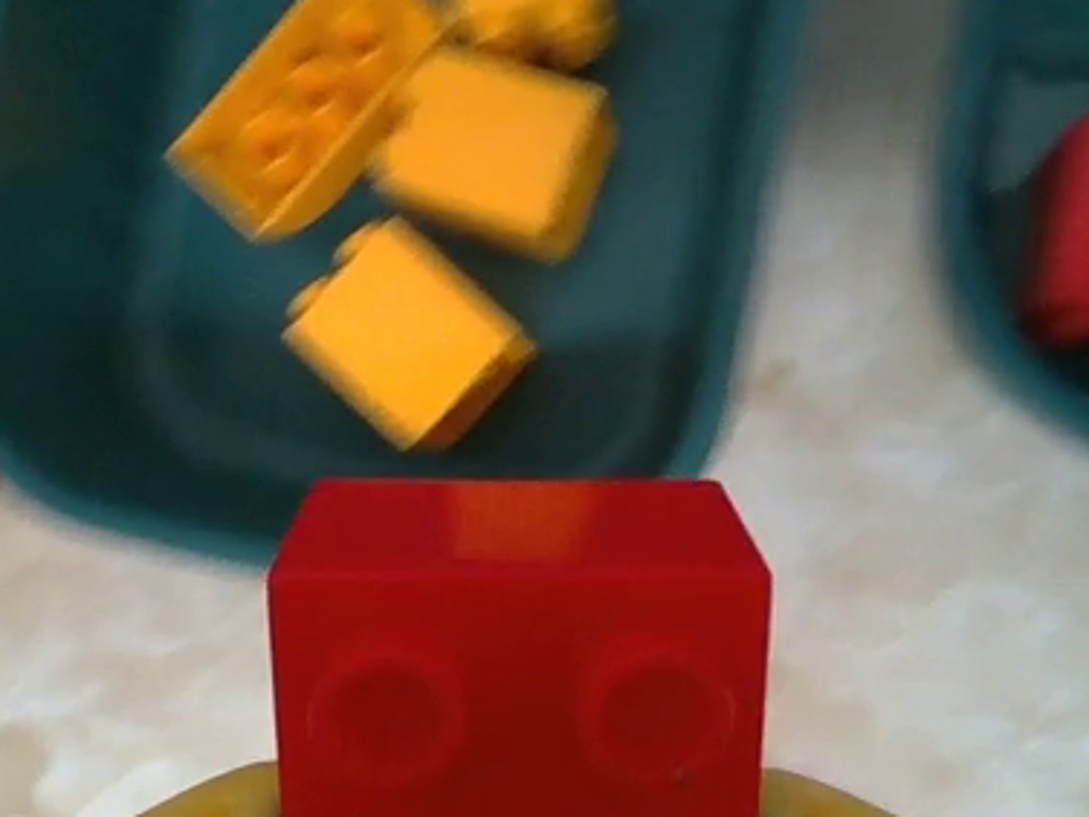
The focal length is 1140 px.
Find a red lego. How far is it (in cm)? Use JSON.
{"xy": [522, 664], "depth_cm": 6.9}
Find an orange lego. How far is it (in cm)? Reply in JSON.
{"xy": [296, 120], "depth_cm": 26.7}
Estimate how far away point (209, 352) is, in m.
0.285
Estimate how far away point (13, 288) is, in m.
0.251
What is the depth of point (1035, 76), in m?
0.256
